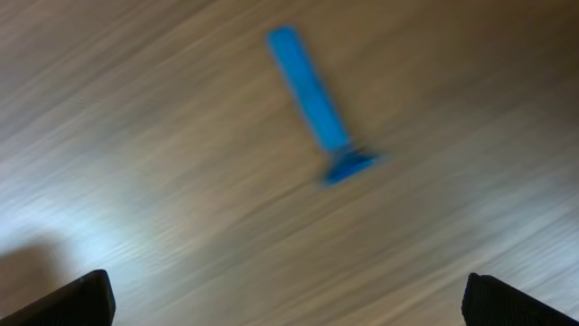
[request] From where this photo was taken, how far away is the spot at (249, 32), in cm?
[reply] 25.9 cm
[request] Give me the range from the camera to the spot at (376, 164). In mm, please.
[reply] 264 mm
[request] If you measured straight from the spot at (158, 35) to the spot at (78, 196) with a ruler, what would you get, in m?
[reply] 0.135 m
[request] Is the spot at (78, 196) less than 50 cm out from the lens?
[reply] yep
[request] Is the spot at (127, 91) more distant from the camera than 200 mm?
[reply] yep
